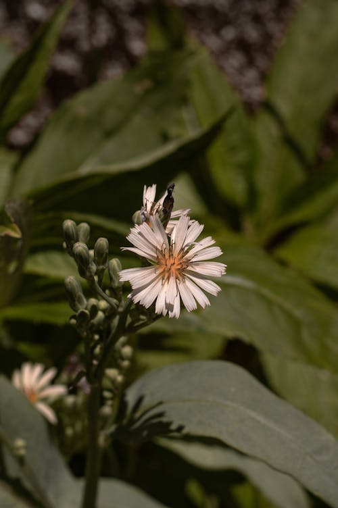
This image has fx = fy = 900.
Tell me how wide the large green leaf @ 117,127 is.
About 1.3 inches.
